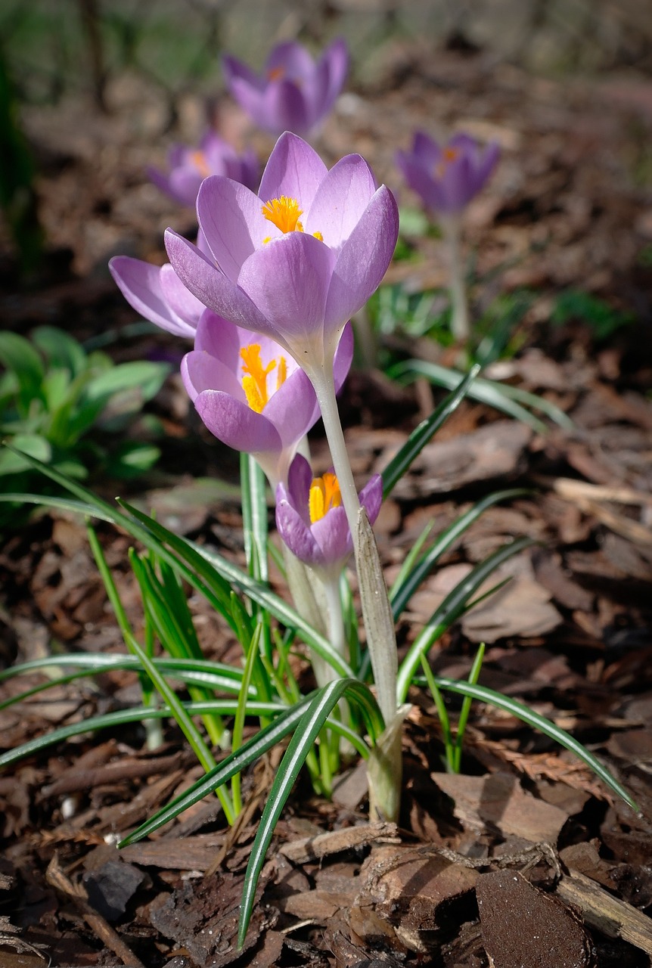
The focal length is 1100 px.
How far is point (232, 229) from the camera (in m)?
0.27
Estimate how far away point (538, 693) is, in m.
0.40
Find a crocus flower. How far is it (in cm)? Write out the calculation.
Position in the image: (292, 249)
Edge pixels: (204, 303), (389, 190)
Apparent size = √((389 - 204)² + (303 - 190)²) = 217 px
Real size ≈ 5.0 cm
Depth = focal length · real size / apparent size = 1100 · 5.0 / 217 = 25.3 cm
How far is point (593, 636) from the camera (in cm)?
43.5
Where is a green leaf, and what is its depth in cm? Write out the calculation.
Position in the image: (541, 726)
Edge pixels: (435, 676), (638, 808)
Apparent size = √((638 - 435)² + (808 - 676)²) = 242 px
Real size ≈ 6.6 cm
Depth = focal length · real size / apparent size = 1100 · 6.6 / 242 = 30.0 cm
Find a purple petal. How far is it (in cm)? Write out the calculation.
Position in the image: (363, 259)
Edge pixels: (332, 328), (392, 193)
Apparent size = √((392 - 332)² + (328 - 193)²) = 148 px
Real size ≈ 3.3 cm
Depth = focal length · real size / apparent size = 1100 · 3.3 / 148 = 24.5 cm
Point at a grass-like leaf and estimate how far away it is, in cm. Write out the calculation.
Position in the image: (292, 773)
Edge pixels: (240, 947), (346, 680)
Apparent size = √((346 - 240)² + (947 - 680)²) = 287 px
Real size ≈ 7.1 cm
Depth = focal length · real size / apparent size = 1100 · 7.1 / 287 = 27.2 cm
